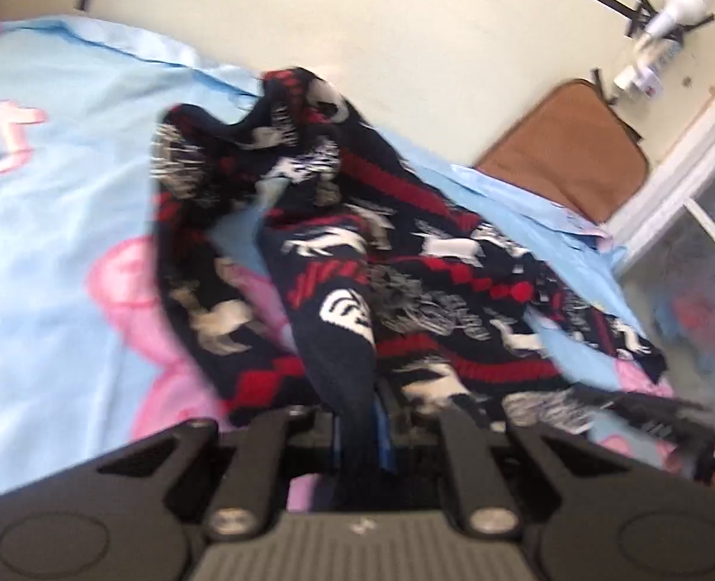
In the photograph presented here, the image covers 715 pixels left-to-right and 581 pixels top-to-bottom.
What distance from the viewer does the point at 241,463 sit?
0.254 ft

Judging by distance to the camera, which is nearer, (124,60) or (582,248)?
(124,60)

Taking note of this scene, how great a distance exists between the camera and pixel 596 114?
25.99 inches

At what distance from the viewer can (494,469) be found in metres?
0.074

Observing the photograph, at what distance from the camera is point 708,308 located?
2.267 ft

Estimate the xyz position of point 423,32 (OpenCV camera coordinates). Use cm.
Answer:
(9.5, -37.5, 56.1)

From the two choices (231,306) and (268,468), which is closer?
(268,468)

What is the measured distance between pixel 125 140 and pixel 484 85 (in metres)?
0.546

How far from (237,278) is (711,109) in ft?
3.316

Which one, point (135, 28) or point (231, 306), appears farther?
point (135, 28)

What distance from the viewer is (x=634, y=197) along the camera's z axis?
2.742 ft

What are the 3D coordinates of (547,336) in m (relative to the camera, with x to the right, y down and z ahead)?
(0.217, 0.053, 0.471)

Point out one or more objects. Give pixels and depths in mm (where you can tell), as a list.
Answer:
- brown cushion [572,146]: 707 mm
- bed [27,247]: 216 mm
- white lamp [676,13]: 466 mm
- sweater [353,259]

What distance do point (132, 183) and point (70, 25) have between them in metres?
0.337

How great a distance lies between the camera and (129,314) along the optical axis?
0.233 meters

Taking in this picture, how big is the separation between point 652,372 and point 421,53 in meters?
0.612

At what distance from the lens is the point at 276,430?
0.304 ft

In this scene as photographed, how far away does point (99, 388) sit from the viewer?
0.195m
